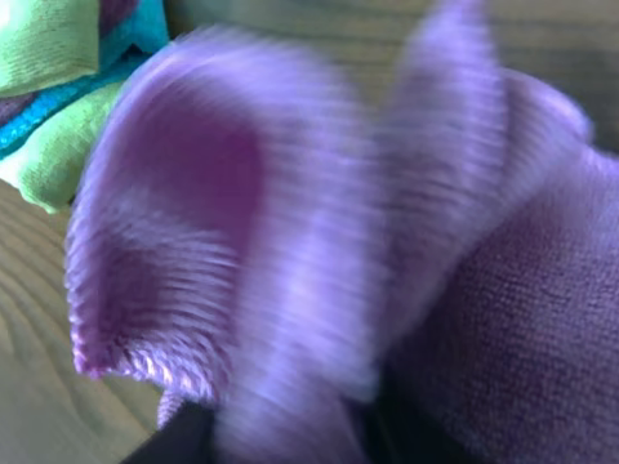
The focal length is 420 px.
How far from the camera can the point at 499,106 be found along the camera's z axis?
0.12 meters

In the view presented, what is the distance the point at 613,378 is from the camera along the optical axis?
0.10 meters

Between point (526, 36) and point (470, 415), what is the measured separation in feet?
0.42

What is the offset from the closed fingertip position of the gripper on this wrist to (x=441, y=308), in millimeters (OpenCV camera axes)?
(39, -14, 18)

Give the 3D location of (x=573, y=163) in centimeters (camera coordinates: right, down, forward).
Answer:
(7.1, -1.9, 11.6)

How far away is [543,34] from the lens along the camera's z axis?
0.14m

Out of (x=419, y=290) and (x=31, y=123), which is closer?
(x=419, y=290)

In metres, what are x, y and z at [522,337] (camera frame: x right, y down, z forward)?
(0.053, 0.026, 0.105)

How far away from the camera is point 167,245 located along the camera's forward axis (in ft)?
0.30

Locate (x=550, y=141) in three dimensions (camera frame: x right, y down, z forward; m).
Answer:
(0.066, -0.025, 0.116)

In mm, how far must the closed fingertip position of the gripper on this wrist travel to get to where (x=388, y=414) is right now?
29

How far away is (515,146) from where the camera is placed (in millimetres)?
117

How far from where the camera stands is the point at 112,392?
0.19 meters

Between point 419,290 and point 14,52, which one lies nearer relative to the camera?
point 419,290

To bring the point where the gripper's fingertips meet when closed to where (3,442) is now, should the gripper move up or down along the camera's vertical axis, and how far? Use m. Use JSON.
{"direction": "down", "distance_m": 0.078}

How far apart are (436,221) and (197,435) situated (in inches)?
2.98

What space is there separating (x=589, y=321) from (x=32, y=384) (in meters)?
0.25

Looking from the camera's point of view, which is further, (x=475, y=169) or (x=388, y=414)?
(x=475, y=169)

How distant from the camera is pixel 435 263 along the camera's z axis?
11.1cm

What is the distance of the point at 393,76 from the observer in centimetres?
16.9

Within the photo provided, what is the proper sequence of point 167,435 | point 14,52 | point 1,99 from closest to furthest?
1. point 167,435
2. point 14,52
3. point 1,99

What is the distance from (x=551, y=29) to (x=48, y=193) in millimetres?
250

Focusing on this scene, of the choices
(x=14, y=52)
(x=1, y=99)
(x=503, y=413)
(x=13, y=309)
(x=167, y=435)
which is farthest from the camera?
(x=13, y=309)

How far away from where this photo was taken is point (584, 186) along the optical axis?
4.44 inches

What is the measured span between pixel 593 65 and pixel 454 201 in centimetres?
7.2

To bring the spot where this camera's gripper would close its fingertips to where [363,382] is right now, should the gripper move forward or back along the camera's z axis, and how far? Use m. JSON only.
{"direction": "back", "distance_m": 0.021}

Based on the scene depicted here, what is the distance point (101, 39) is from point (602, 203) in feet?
0.77
